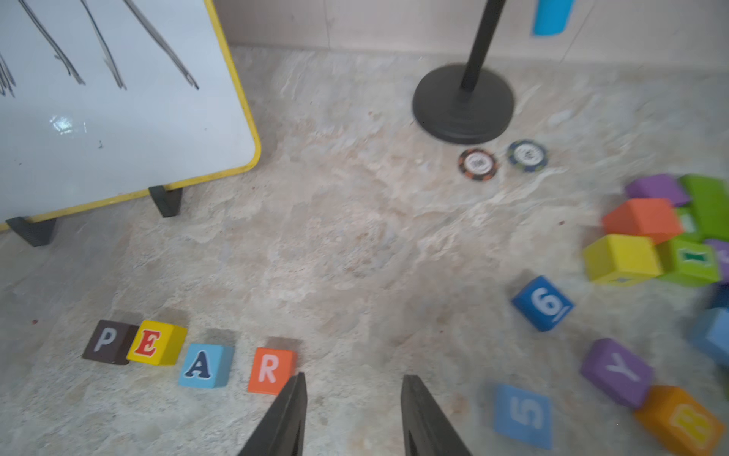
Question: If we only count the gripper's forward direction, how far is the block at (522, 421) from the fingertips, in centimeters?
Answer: about 4.1 centimeters

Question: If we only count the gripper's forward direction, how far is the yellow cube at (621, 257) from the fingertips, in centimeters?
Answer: about 11.0 centimeters

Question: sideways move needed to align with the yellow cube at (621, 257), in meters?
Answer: 0.205 meters right

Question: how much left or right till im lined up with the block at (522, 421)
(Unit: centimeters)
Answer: 11.3 centimeters right

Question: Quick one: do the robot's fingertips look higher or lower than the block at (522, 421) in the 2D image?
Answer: higher

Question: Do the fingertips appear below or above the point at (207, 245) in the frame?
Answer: below

